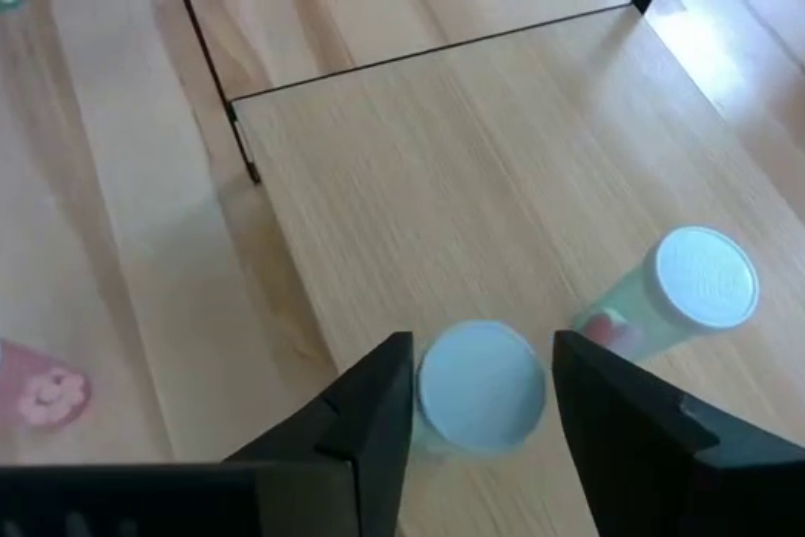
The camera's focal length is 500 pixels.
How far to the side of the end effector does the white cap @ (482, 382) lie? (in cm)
0.4 cm left
